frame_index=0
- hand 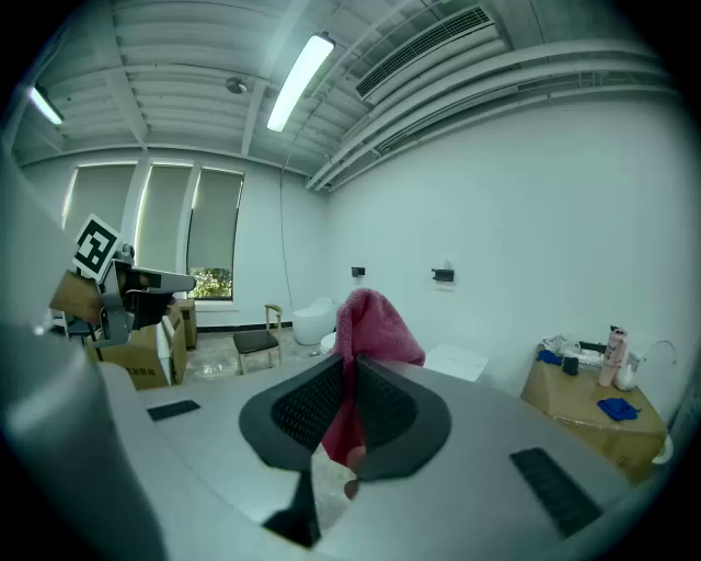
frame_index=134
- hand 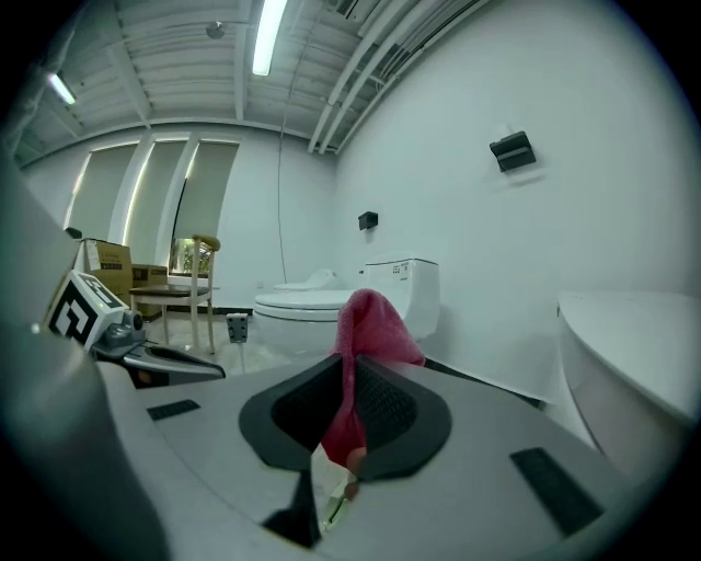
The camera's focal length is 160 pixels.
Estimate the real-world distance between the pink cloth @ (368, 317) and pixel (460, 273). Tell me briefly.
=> Approximately 2.6 ft.
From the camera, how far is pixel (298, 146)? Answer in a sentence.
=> That's 6.9 ft.
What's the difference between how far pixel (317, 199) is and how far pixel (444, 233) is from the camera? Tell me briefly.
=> 4.7 ft more distance.
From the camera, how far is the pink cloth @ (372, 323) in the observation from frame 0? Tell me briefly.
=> Maybe 0.4 ft.
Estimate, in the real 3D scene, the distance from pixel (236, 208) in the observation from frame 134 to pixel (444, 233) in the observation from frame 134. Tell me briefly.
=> roughly 7.5 ft
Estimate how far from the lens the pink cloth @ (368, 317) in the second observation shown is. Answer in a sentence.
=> The depth is 0.4 ft.
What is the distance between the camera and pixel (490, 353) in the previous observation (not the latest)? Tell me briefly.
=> 3.2 ft.
